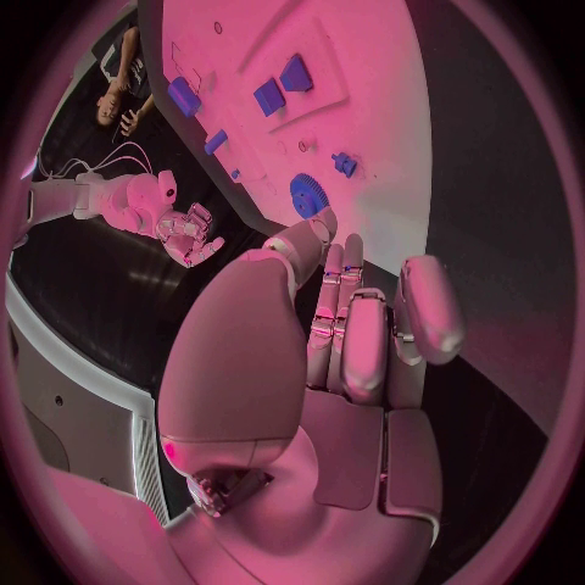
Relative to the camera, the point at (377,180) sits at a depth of 12.7 cm.
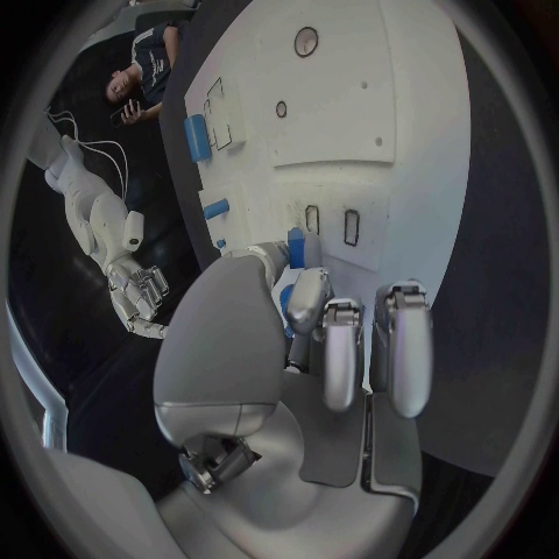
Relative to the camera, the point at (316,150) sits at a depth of 10.5 cm.
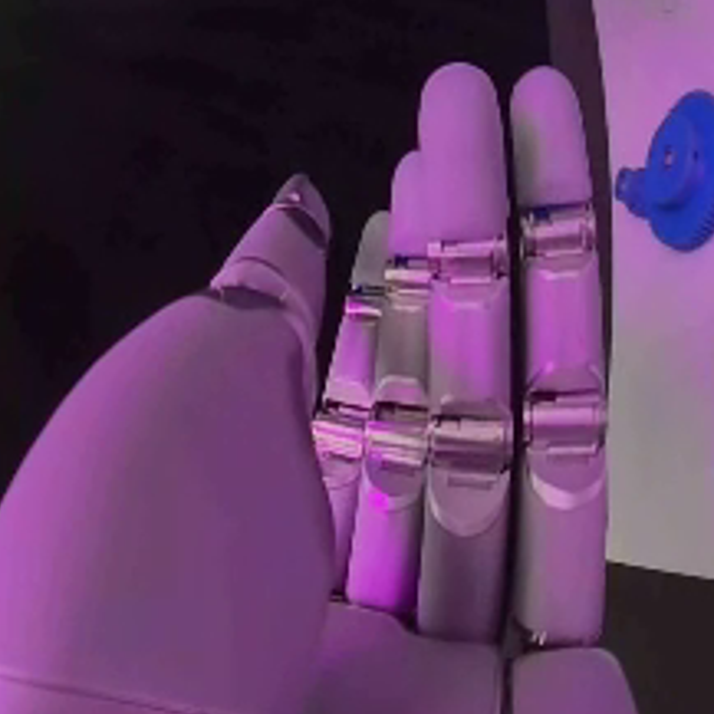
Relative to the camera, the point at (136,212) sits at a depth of 58.5 cm.
